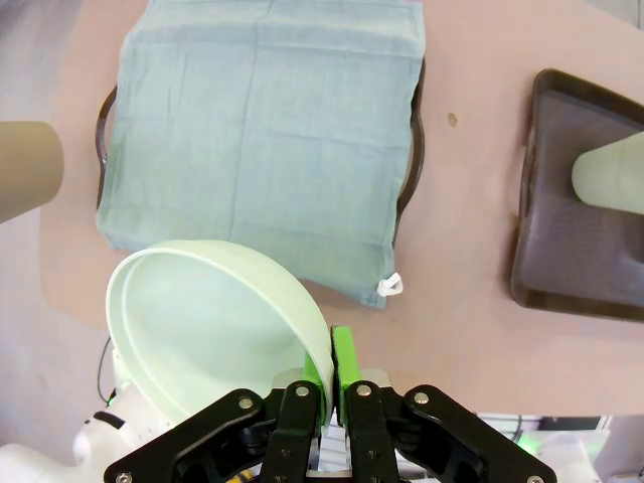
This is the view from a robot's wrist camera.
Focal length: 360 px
So how far away from us is pixel <268, 186> in this picture? Give it in meters. Answer: Along the camera's viewing axis, pixel <268, 186> is 0.417 m out.
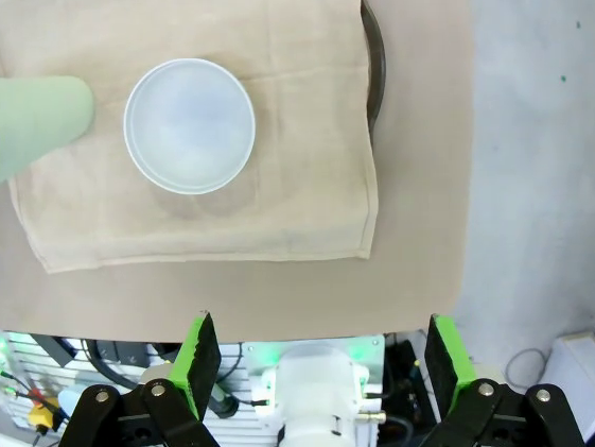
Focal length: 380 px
So how far away from us is the whitish-blue bowl at <191, 125> in this picture? Give it in meters. Answer: Along the camera's viewing axis, the whitish-blue bowl at <191, 125> is 0.333 m out.
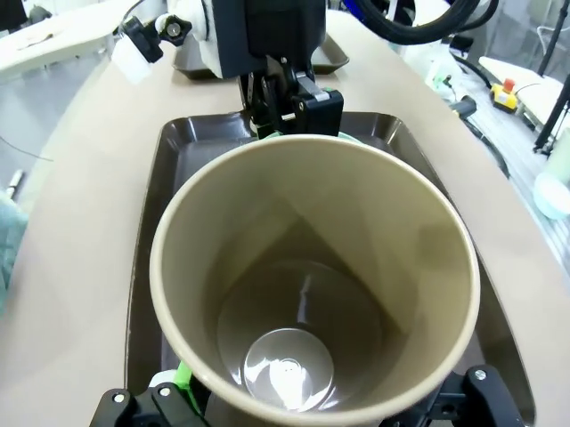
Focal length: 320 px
So how far away from us is pixel <41, 52> in this picture? Give it in meters. Answer: Along the camera's viewing axis, pixel <41, 52> is 0.705 m out.
